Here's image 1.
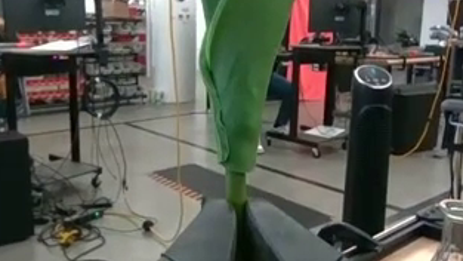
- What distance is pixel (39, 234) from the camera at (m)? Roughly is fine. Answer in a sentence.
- The depth at pixel (39, 234) is 2.6 metres.
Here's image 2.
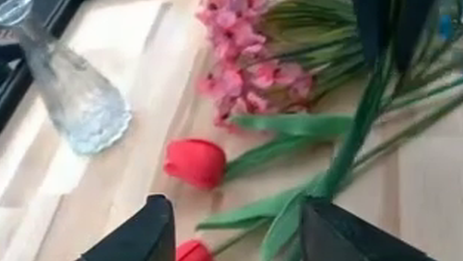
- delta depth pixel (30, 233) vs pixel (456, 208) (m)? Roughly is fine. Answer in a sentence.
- Seen from the camera, pixel (30, 233) lies further off than pixel (456, 208) by about 0.1 metres.
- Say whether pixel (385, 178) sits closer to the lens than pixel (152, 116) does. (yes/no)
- Yes.
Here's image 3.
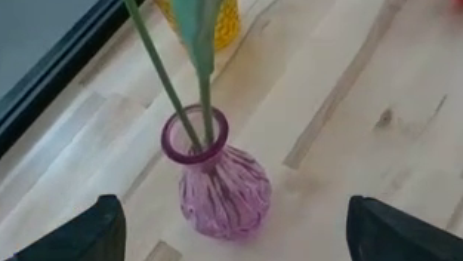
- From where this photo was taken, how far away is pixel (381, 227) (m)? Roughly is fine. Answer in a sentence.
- From the viewpoint of this photo, pixel (381, 227) is 0.1 metres away.
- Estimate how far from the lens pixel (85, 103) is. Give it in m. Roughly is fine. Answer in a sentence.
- The distance between the lens and pixel (85, 103) is 0.4 metres.
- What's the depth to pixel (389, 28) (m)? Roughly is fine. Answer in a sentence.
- The depth of pixel (389, 28) is 0.4 metres.
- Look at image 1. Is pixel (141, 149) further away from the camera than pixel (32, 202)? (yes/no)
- Yes.
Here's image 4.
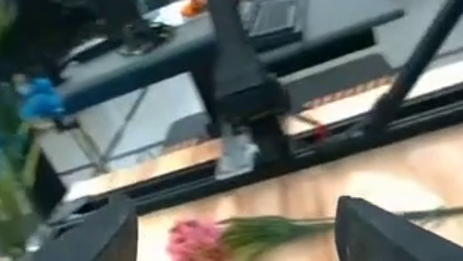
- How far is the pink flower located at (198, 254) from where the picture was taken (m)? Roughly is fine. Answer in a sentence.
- From the viewpoint of this photo, the pink flower located at (198, 254) is 0.5 metres away.
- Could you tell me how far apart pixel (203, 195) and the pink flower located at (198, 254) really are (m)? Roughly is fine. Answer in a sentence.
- The actual distance between pixel (203, 195) and the pink flower located at (198, 254) is close to 0.2 metres.
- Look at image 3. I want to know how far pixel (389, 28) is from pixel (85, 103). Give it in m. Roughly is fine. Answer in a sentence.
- From pixel (389, 28) to pixel (85, 103) it is 0.3 metres.
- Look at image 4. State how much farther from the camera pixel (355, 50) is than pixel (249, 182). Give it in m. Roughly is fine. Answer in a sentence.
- Relative to the camera, pixel (355, 50) is deeper than pixel (249, 182) by 0.3 metres.
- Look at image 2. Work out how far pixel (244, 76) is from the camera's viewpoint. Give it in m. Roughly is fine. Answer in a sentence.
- The distance from the camera to pixel (244, 76) comes out to 0.4 metres.
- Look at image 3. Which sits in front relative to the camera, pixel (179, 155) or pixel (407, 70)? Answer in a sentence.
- Checking pixel (179, 155) against pixel (407, 70), the one with less depth is pixel (179, 155).
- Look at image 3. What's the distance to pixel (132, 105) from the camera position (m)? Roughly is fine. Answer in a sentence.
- The picture puts pixel (132, 105) at a depth of 0.4 metres.
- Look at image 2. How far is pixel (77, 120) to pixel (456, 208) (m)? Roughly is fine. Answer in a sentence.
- The direct distance between pixel (77, 120) and pixel (456, 208) works out to 0.3 metres.
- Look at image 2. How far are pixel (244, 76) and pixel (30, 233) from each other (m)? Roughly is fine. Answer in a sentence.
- The estimated distance from pixel (30, 233) to pixel (244, 76) is 0.2 metres.
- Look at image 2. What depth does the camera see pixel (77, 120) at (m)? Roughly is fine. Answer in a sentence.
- Pixel (77, 120) appears at a camera distance of 0.4 metres.
